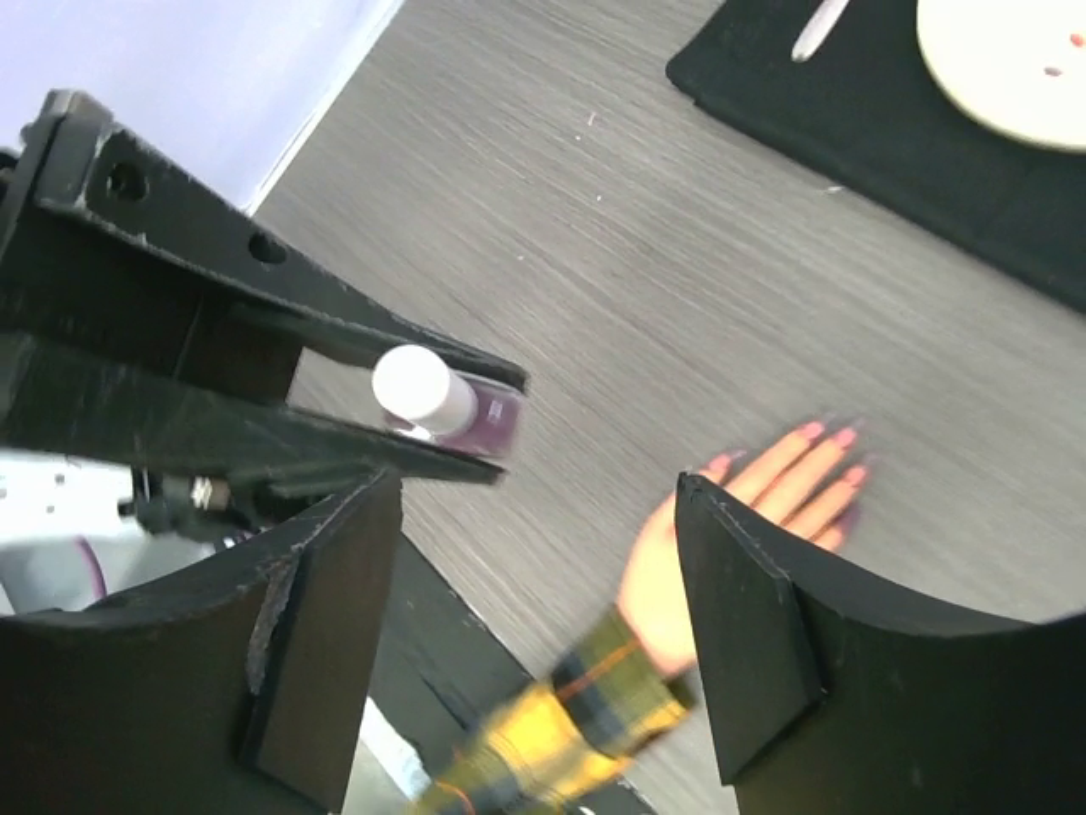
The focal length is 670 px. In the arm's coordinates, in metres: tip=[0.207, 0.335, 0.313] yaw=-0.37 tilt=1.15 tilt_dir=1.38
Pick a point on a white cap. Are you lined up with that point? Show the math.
White cap: at (416, 386)
Spot straight below the gripper: (721, 541)
Offset right in the picture ≈ -0.017 m
Offset up in the picture ≈ 0.020 m
Picture right, in the arm's axes = (cos(yaw), sin(yaw)) = (cos(-0.37), sin(-0.37)) = (0.932, -0.362)
Picture up, in the arm's axes = (-sin(yaw), cos(yaw)) = (0.362, 0.932)
Move = offset right × picture right + offset up × picture up = -0.017 × (0.932, -0.362) + 0.020 × (0.362, 0.932) = (-0.009, 0.025) m
New position = tip + move = (0.207, 0.335) + (-0.009, 0.025) = (0.198, 0.360) m
Distance to move = √((-0.009)² + 0.025²) = 0.027 m
Lined up (within 0.02 m)? 0.027 ≥ 0.02, so no
